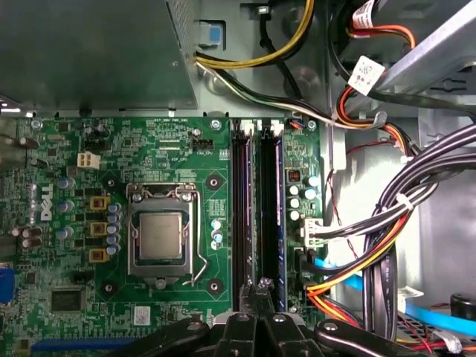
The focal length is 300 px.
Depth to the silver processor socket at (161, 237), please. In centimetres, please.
about 20.7 cm

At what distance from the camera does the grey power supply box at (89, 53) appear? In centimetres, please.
about 14.4 cm

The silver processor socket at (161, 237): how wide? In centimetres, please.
about 3.0 cm

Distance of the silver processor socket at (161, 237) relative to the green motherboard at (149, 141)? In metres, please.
about 0.071 m

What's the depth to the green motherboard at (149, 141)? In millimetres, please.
about 219 mm

